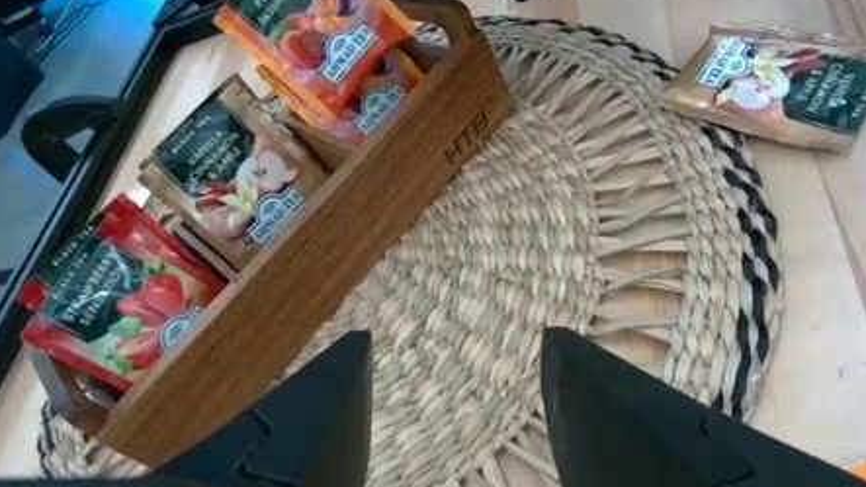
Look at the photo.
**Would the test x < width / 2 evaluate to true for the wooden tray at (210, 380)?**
Yes

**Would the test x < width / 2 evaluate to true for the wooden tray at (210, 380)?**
Yes

